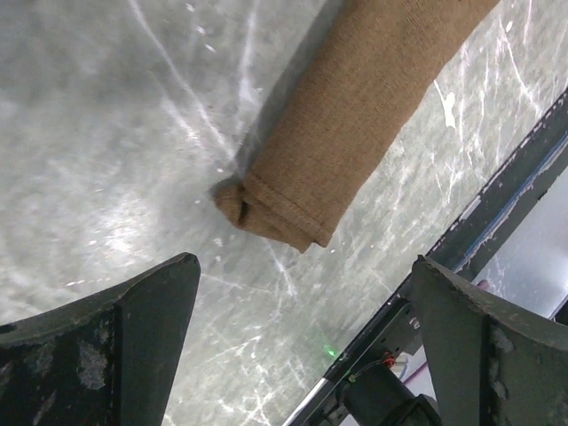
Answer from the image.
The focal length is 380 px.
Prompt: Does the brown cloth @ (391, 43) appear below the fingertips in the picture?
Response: no

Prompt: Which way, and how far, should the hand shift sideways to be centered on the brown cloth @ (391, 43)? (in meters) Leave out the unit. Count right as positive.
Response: 0.047

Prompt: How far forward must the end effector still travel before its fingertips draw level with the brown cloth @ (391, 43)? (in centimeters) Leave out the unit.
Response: 13.5

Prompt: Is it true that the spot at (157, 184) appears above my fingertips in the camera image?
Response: yes

